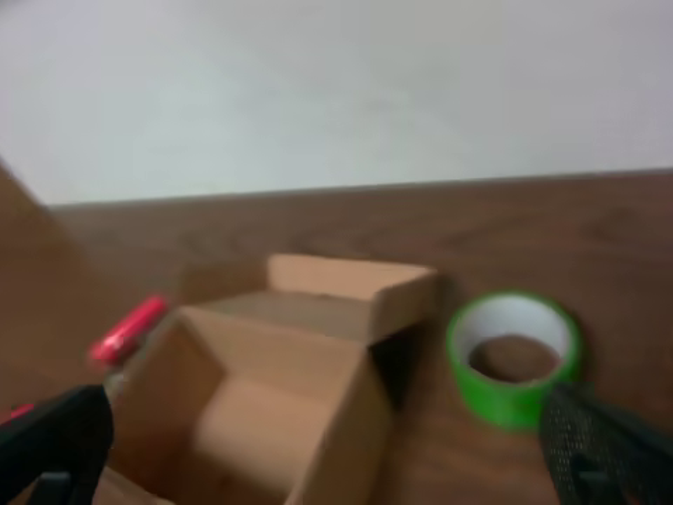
**Question:** Which edge of the green tape roll, left or right as the camera sees it, should a person grab to hold it at the end nearest the gripper?
A) left
B) right
**Answer:** A) left

**Question:** Right or left: which direction should I push the green tape roll to widen its gap from the photo's centre line?
A) left
B) right
**Answer:** B) right

